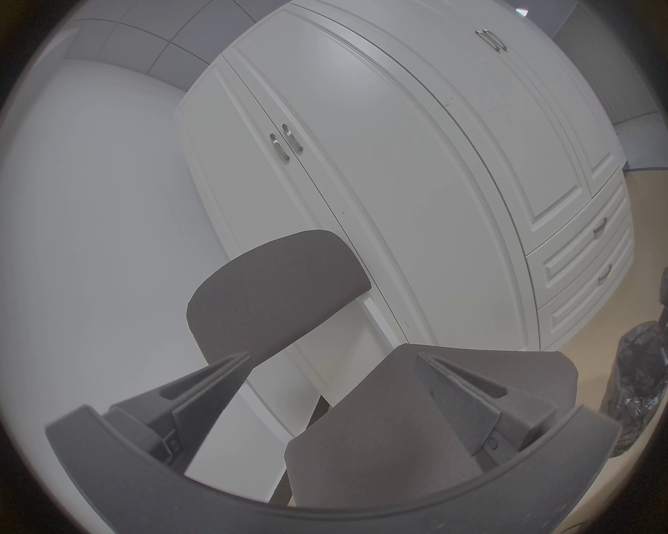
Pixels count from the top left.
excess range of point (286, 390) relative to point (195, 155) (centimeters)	18
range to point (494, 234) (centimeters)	35
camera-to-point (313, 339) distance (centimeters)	56
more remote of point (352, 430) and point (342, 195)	point (342, 195)
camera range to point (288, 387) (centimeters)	75
